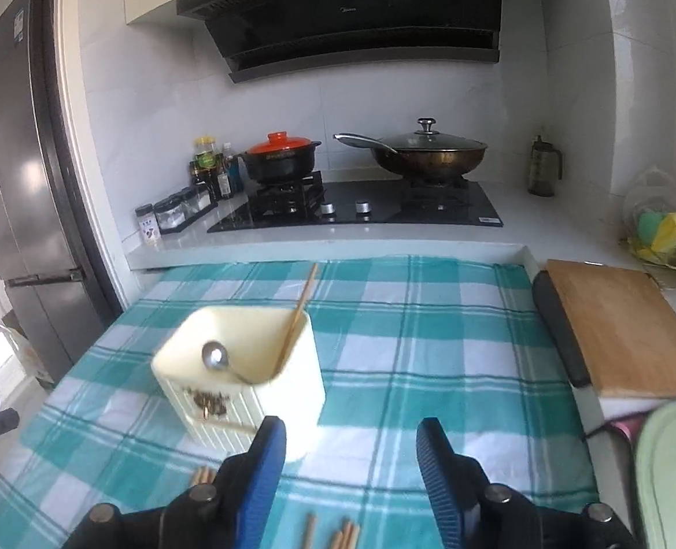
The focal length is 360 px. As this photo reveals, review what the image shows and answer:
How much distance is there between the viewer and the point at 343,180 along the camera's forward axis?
1.271m

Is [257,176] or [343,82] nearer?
[257,176]

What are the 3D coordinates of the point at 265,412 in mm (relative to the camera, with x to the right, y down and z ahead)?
(-69, 128, 310)

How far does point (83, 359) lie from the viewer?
0.576 metres

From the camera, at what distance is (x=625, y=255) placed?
0.586 m

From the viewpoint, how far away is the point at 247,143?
4.182 ft

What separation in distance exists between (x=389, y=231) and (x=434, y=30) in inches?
26.62

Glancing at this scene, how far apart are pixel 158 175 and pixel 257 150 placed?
14.49 inches

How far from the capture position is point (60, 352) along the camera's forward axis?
1195 mm

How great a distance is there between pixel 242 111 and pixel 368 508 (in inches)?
52.09

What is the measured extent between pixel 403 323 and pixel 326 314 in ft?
0.439

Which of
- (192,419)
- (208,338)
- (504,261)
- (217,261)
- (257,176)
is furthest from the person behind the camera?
(257,176)

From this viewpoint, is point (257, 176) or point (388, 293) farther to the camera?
point (257, 176)

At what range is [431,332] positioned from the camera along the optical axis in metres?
0.527

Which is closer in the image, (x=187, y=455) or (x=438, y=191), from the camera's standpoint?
(x=187, y=455)

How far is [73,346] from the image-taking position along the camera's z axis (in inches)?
44.31

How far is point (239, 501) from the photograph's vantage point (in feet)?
0.224

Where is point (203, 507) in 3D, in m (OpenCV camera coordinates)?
(-0.031, 0.051, 0.064)

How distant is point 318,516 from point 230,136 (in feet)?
4.320

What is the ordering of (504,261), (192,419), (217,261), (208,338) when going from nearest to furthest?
(192,419), (208,338), (504,261), (217,261)

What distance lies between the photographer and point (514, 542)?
0.050 metres

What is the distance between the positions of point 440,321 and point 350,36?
0.907 metres

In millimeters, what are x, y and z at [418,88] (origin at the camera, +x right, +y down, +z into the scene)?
(262, -638, 1065)
